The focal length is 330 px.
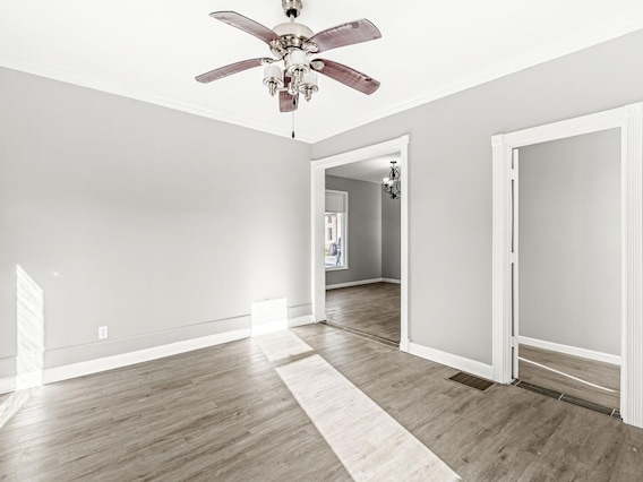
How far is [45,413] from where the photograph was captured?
8.40ft

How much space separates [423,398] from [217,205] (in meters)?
3.15

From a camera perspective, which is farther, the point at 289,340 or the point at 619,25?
the point at 289,340

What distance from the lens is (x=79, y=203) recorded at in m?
3.23

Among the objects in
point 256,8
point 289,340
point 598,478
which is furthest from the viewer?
point 289,340

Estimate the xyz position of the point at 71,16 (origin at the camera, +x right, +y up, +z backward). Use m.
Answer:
(-1.80, 1.62, -2.35)

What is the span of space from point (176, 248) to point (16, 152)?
5.39 ft

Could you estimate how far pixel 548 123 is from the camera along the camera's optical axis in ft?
9.17

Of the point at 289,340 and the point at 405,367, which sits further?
the point at 289,340

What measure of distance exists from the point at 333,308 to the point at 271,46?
4.88m

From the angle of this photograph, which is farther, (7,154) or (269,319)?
(269,319)

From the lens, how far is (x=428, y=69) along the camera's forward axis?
3136 millimetres

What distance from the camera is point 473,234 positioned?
327 centimetres

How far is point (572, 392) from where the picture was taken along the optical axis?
9.56ft

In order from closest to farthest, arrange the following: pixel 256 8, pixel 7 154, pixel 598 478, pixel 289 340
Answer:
pixel 598 478 → pixel 256 8 → pixel 7 154 → pixel 289 340

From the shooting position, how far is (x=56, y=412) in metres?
2.58

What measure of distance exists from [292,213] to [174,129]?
193cm

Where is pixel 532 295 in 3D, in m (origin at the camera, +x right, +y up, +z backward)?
(2.60, -0.68, -4.10)

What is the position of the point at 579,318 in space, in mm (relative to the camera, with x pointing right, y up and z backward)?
(2893, -872, -3747)

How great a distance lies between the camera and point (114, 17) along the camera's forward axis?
7.72 ft

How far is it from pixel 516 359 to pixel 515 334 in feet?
0.81

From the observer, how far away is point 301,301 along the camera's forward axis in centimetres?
508

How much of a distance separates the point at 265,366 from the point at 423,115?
3.23m
